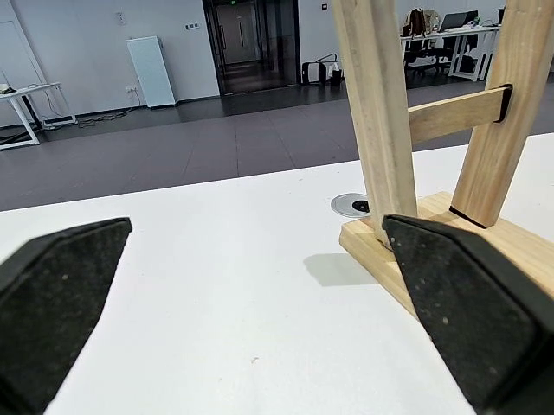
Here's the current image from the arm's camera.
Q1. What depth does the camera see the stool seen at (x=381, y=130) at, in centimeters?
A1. 19.6 centimeters

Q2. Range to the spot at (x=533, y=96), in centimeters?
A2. 21.1 centimeters

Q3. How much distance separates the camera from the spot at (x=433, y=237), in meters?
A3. 0.071 meters

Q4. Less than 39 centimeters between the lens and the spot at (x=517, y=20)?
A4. yes

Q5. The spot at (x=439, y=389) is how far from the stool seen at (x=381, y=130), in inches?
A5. 7.1 inches

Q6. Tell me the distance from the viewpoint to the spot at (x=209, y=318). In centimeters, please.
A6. 23.6 centimeters

